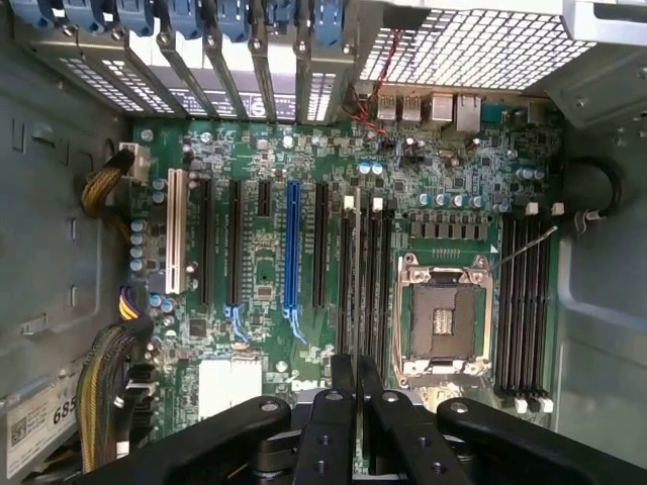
Between pixel (x=283, y=245) and pixel (x=38, y=115), the nearer to the camera turns out to be pixel (x=38, y=115).
The camera's distance to pixel (x=591, y=259) is greater than its distance to pixel (x=581, y=455) by 200 mm.
From pixel (x=47, y=249) to pixel (x=369, y=229) it is 198 mm.
The depth of pixel (x=369, y=229) is 292 mm.
The vector from pixel (x=429, y=94) to pixel (x=591, y=259) has a length of 163 mm.
The distance from the camera to pixel (x=429, y=94) is 270 mm.
